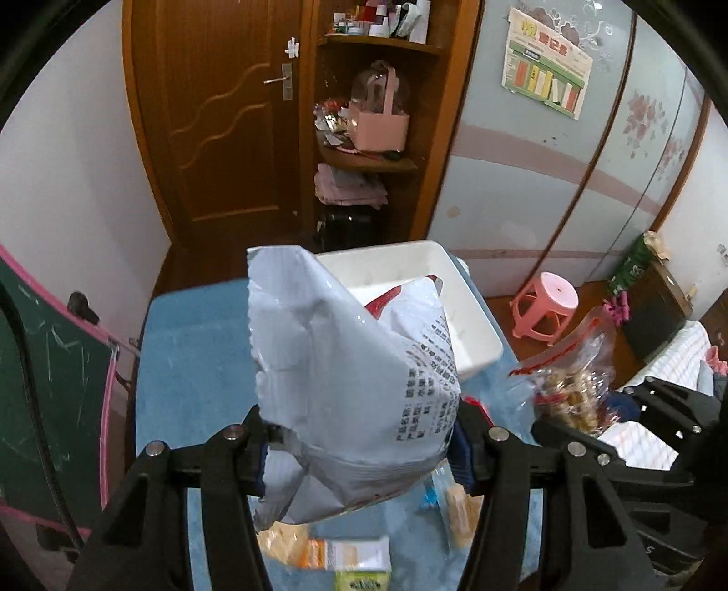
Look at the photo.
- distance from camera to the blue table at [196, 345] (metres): 0.411
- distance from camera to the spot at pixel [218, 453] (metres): 0.065
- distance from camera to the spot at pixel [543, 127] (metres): 0.653
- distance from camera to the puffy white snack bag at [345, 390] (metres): 0.074
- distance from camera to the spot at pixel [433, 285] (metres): 0.126
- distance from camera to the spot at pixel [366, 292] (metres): 0.509
